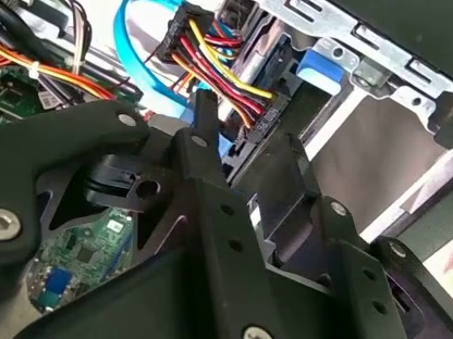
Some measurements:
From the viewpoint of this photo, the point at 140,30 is 12 inches away.
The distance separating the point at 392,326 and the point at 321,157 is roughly 9 inches.
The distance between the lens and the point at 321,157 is 13 inches.
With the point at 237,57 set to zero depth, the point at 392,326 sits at -5 inches.
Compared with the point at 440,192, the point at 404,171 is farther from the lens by 1 inch.
